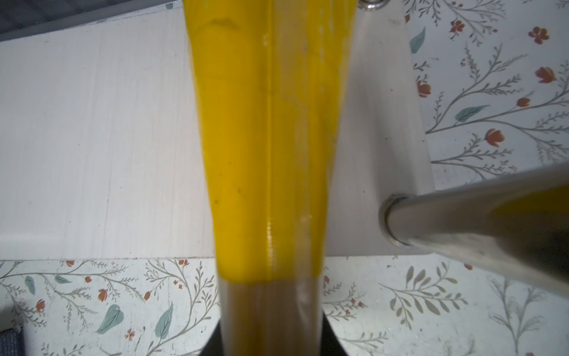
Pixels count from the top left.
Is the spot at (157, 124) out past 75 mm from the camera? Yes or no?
Yes.

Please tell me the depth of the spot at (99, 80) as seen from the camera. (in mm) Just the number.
176

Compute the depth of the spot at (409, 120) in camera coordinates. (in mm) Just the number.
133

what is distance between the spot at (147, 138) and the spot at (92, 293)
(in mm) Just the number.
182

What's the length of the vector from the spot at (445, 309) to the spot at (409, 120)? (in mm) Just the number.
153

